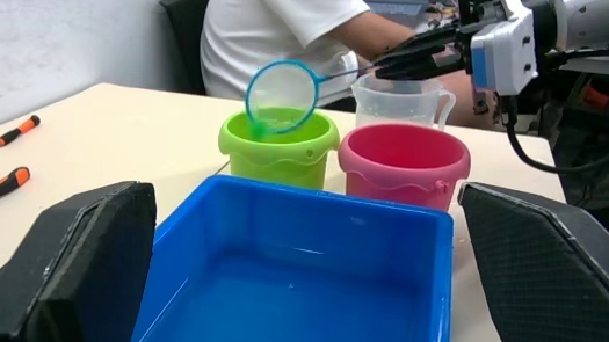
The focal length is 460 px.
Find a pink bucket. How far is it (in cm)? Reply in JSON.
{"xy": [410, 174], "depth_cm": 35.4}
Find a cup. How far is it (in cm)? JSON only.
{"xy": [289, 159], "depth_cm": 39.6}
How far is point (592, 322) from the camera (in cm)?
6.1
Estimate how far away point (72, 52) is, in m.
0.827
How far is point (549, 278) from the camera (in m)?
0.069
